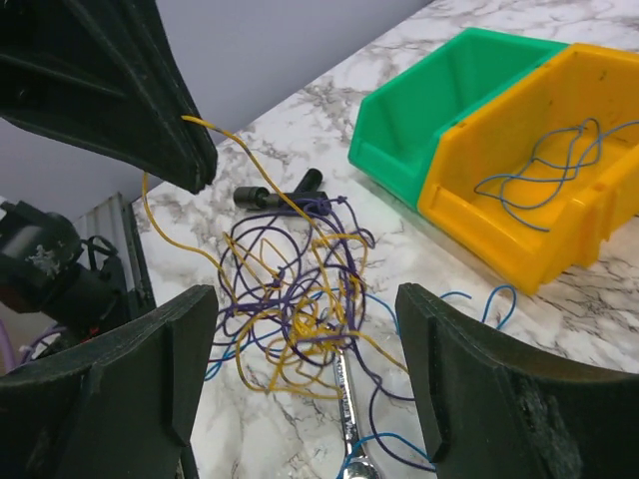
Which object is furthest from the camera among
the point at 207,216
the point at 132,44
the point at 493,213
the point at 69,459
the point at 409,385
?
the point at 207,216

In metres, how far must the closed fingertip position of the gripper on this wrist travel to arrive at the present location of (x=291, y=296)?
0.21

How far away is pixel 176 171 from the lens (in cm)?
14.0

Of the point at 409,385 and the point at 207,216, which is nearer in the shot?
the point at 409,385

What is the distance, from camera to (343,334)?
1.008 ft

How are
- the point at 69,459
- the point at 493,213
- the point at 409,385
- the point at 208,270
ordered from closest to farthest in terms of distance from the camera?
the point at 69,459
the point at 409,385
the point at 493,213
the point at 208,270

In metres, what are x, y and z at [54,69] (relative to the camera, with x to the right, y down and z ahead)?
(-0.092, -0.059, 0.133)

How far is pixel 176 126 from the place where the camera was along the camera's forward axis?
0.14 m

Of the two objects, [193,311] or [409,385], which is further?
[409,385]

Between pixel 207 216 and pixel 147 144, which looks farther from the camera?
pixel 207 216

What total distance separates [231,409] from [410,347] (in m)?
0.23

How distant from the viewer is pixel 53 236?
379 millimetres

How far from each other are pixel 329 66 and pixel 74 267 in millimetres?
560

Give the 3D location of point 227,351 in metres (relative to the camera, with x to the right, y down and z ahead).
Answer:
(-0.086, 0.099, 0.354)

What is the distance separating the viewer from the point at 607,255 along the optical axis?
0.903 ft

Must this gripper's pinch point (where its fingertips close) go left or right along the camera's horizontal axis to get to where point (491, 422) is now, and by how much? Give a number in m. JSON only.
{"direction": "right", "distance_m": 0.036}

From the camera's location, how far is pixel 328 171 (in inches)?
18.83

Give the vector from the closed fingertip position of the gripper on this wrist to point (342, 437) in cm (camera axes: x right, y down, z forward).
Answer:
(2.0, 11.3, 11.6)

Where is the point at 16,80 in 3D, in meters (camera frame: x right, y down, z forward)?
(-0.112, -0.059, 0.141)

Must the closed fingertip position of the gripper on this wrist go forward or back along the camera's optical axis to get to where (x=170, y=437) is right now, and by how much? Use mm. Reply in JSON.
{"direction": "back", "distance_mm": 45}

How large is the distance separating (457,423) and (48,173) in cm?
72.5

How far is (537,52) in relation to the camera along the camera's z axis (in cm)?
34.1

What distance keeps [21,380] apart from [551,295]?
298 millimetres

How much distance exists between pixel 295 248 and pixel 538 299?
228mm

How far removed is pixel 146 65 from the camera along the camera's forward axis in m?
0.13

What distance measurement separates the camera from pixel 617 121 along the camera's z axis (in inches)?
12.47

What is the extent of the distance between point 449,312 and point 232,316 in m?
0.30
